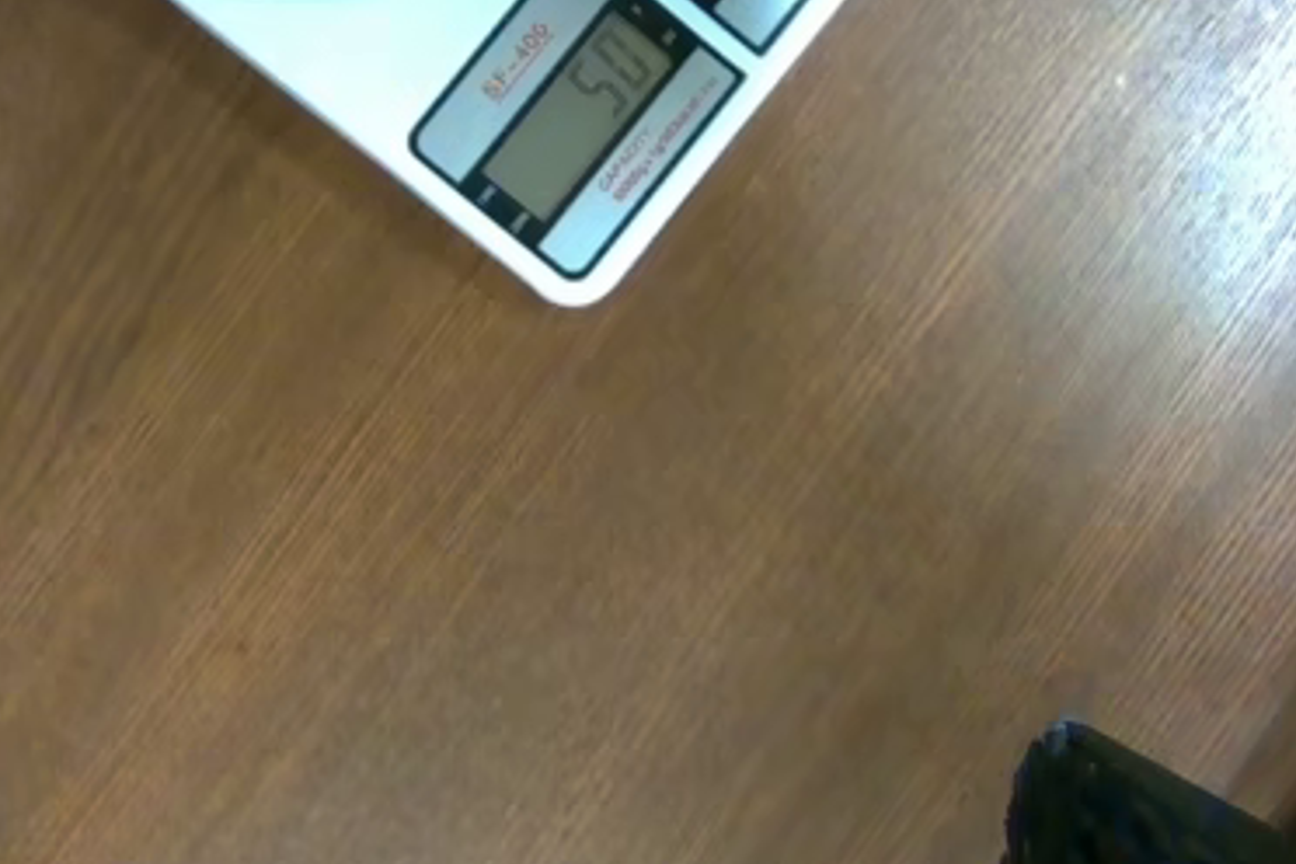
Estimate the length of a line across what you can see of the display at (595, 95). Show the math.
Actual span ~ 5.2 cm
Opposite edges: (512, 200), (642, 37)
Span in the image = sqrt((642 - 512)**2 + (200 - 37)**2) = 208 px
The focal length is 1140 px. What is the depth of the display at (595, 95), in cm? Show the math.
Distance = focal length * actual span / span in the image = 1140 * 5.2 / 208 = 28.5 cm
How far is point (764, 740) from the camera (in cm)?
29.0
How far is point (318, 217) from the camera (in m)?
0.30
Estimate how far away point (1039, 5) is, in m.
0.30
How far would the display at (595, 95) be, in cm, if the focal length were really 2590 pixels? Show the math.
Distance = focal length * actual span / span in the image = 2590 * 5.2 / 208 = 64.8 cm
